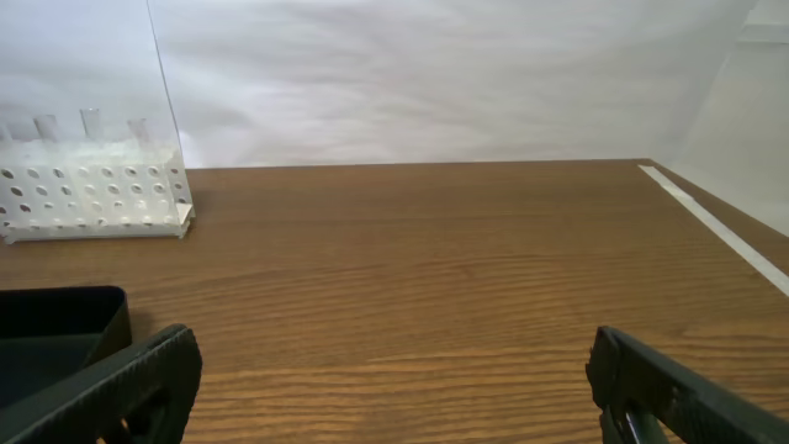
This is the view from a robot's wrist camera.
**Question:** Please estimate the fingertips' distance from the black tray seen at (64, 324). No need to be exact. Don't use digits.
**Answer:** thirty-four centimetres

